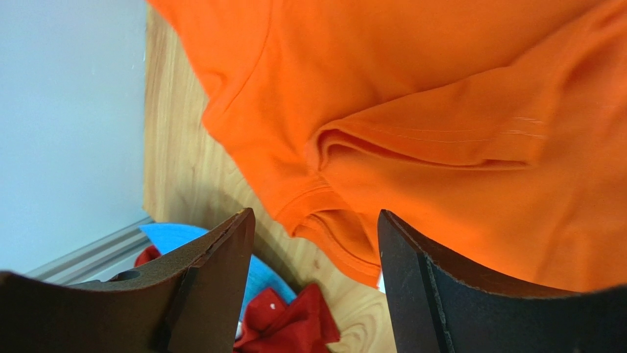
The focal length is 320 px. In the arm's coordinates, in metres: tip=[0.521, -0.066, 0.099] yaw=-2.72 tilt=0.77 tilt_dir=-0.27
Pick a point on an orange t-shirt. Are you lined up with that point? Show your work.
Orange t-shirt: at (432, 109)
Going straight down, the gripper lands at: (382, 174)
Offset right in the image: about 0.023 m
Offset up in the image: about 0.042 m
Image right, in the arm's axes = (cos(yaw), sin(yaw)) = (cos(-2.72), sin(-2.72)) = (-0.912, -0.409)
Image up, in the arm's axes = (-sin(yaw), cos(yaw)) = (0.409, -0.912)
Move = offset right * image right + offset up * image up = 0.023 * (-0.912, -0.409) + 0.042 * (0.409, -0.912) = (-0.004, -0.048) m
Goal = tip + move = (0.521, -0.066) + (-0.004, -0.048) = (0.517, -0.114) m
Distance to move = sqrt((-0.004)^2 + (-0.048)^2) = 0.048 m
Lined up (within 0.02 m)? 0.048 >= 0.02, so no
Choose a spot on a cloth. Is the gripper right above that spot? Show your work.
Cloth: at (292, 329)
Going straight down, the gripper lands at: (382, 174)
Offset right in the image: about -0.061 m
Offset up in the image: about -0.158 m
Image right, in the arm's axes = (cos(yaw), sin(yaw)) = (cos(-2.72), sin(-2.72)) = (-0.912, -0.409)
Image up, in the arm's axes = (-sin(yaw), cos(yaw)) = (0.409, -0.912)
Move = offset right * image right + offset up * image up = -0.061 * (-0.912, -0.409) + (-0.158) * (0.409, -0.912) = (-0.009, 0.169) m
Goal = tip + move = (0.521, -0.066) + (-0.009, 0.169) = (0.512, 0.103) m
Distance to move = sqrt((-0.009)^2 + 0.169^2) = 0.169 m
Lined up (within 0.02 m)? 0.169 >= 0.02, so no
